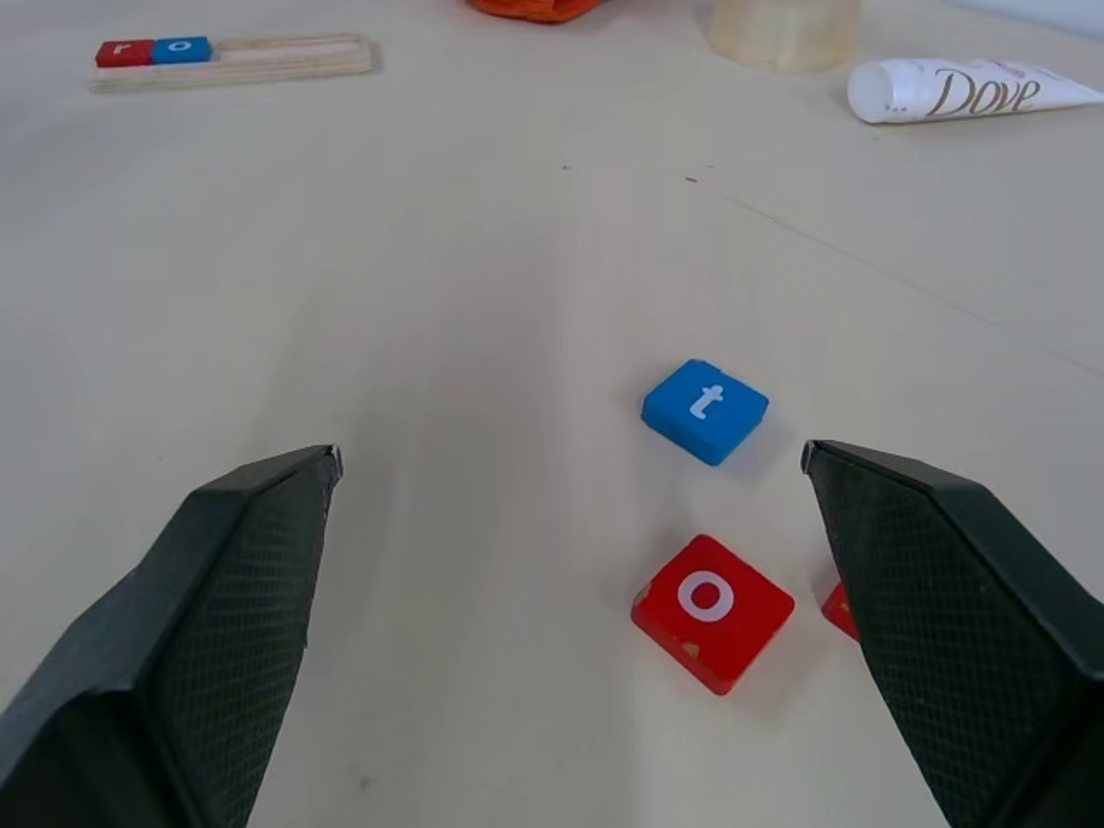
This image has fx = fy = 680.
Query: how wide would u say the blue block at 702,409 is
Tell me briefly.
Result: 31 millimeters
